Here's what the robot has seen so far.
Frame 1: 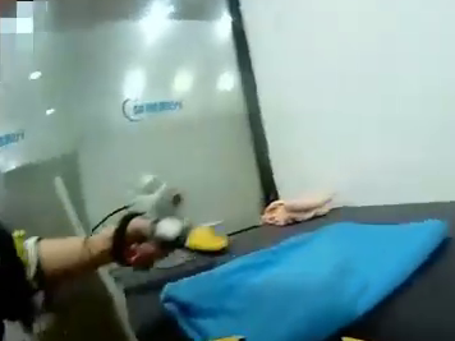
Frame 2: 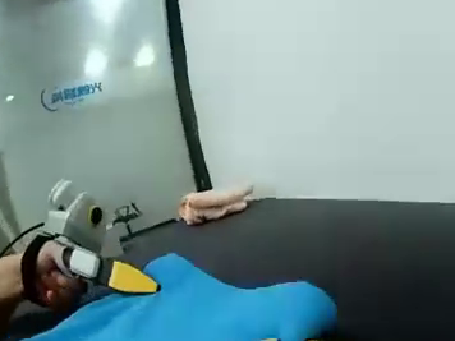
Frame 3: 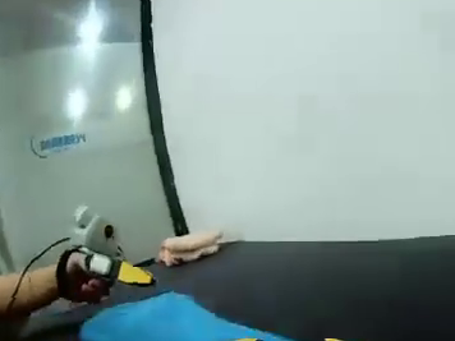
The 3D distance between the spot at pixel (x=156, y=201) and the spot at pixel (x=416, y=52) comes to 106 centimetres.
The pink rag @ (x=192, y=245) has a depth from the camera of 74 centimetres.
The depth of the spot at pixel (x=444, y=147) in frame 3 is 33 centimetres.
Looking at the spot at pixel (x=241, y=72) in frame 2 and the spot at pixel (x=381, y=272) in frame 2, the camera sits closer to the spot at pixel (x=381, y=272) in frame 2.
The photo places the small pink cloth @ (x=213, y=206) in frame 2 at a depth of 67 centimetres.
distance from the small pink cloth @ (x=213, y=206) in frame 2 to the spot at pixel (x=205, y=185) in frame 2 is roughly 42 centimetres
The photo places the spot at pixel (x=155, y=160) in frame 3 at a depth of 117 centimetres.
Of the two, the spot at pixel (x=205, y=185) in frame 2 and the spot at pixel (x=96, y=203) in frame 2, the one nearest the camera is the spot at pixel (x=96, y=203) in frame 2.
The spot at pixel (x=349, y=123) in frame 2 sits 49 centimetres from the camera.
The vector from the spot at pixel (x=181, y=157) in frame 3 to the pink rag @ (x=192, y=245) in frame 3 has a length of 43 centimetres.
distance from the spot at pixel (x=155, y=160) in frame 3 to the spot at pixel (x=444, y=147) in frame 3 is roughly 107 centimetres
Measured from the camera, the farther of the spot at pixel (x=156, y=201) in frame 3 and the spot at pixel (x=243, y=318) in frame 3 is the spot at pixel (x=156, y=201) in frame 3.
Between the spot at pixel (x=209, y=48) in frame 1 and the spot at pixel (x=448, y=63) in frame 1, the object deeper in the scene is the spot at pixel (x=209, y=48) in frame 1.
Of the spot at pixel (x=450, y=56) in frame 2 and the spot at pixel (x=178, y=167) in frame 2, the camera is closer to the spot at pixel (x=450, y=56) in frame 2.
